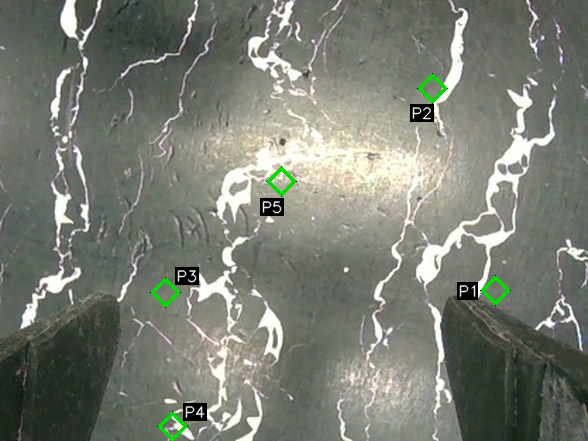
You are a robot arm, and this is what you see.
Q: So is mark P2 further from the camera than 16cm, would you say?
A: yes
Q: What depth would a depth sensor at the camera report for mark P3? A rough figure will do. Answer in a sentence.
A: Relative to the camera, mark P3 sits at a depth of 29cm.
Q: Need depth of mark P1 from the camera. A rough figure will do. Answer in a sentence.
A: The z-distance from the camera to mark P1 is 28cm.
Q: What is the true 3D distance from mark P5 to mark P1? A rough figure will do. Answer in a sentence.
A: The direct distance between mark P5 and mark P1 works out to 12cm.
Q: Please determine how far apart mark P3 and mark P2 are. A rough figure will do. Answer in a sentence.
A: Measured in 3D, the distance from mark P3 to mark P2 is 17cm.
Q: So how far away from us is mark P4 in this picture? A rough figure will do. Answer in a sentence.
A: The range from the camera to mark P4 is 29cm.
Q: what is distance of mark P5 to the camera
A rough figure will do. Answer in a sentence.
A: Mark P5 has a depth from the camera of 29cm.
